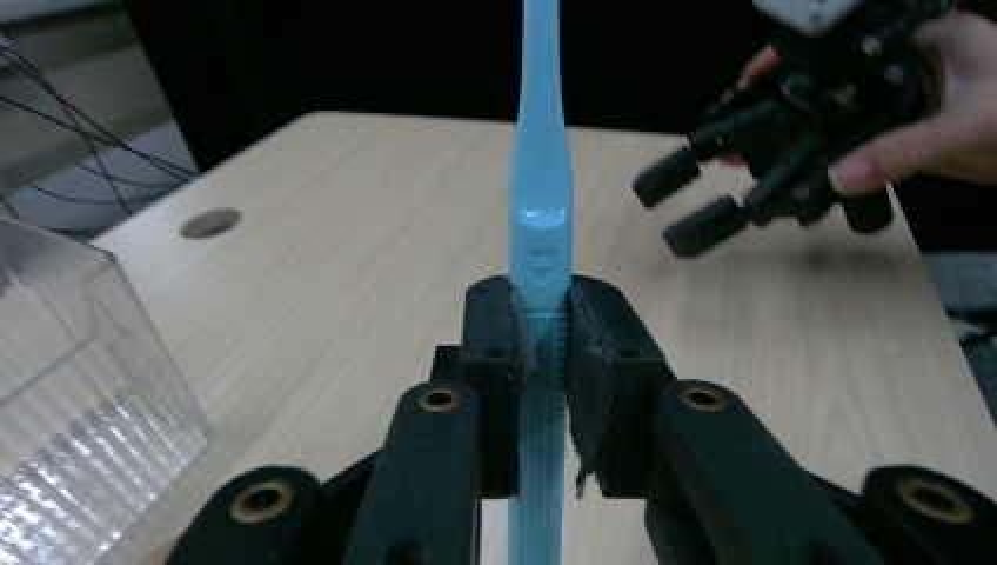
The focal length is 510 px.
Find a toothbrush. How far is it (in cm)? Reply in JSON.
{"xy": [542, 158], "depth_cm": 9.1}
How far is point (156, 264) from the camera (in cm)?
37.9
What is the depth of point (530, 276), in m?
0.10
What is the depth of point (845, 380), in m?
0.25
